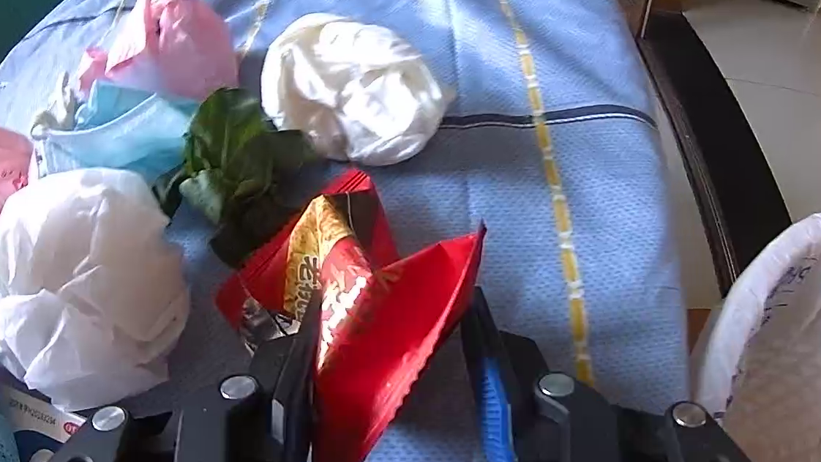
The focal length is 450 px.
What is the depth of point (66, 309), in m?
0.091
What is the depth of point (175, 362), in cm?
13.0
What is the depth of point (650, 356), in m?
0.120
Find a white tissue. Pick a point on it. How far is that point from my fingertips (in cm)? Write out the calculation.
Where the fingertips would meet: pixel (404, 312), depth ≈ 12.9 cm
White tissue: pixel (351, 84), depth ≈ 15.1 cm
Forward = object depth − fingertip depth = 15.1 − 12.9 = 2.2 cm
Right of the fingertips ≈ -1.8 cm
Down from the fingertips ≈ -7.2 cm
Total distance = √(forward² + right² + down²) = √(2.2² + (-1.8)² + (-7.2)²) = 7.7 cm
